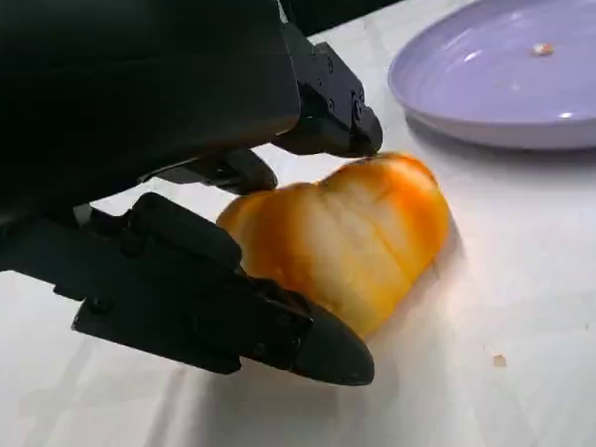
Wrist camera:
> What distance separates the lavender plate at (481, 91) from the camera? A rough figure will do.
Approximately 9 in.
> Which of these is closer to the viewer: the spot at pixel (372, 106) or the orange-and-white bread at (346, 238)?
The orange-and-white bread at (346, 238) is closer to the camera.
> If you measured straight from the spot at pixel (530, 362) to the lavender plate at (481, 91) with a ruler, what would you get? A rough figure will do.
7 in
